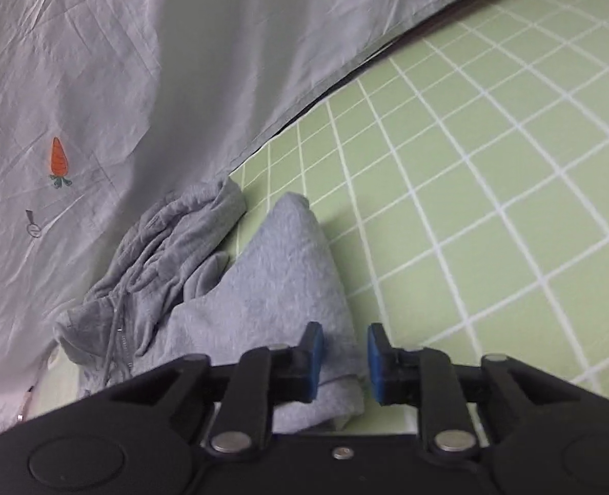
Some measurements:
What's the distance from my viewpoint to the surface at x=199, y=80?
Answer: ~14.0 inches
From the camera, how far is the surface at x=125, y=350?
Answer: ~13.4 inches
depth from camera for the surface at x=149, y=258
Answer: ~14.2 inches
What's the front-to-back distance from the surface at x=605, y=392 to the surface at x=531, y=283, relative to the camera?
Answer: ~1.7 inches
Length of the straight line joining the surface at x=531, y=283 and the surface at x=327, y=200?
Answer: ~6.4 inches
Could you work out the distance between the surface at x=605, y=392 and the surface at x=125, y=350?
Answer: ~14.8 inches
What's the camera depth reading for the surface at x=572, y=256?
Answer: ~5.2 inches
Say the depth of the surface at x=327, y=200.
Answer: ~10.8 inches
